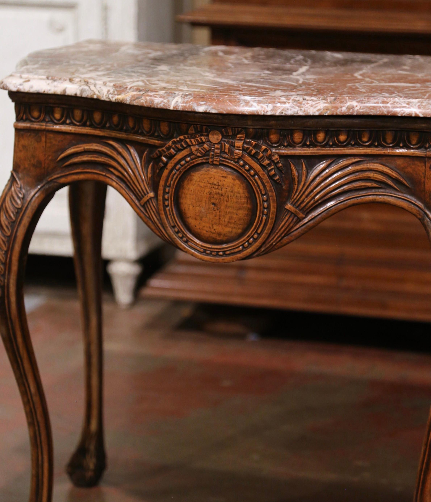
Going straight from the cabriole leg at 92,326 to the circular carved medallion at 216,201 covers 0.52 m.
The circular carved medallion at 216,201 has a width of 0.17 m.
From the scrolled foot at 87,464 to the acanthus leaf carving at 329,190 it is 0.76 m.
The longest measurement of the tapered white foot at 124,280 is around 0.12 m.
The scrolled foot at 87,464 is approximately 0.06 m in width.
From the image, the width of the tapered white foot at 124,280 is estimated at 0.07 m.
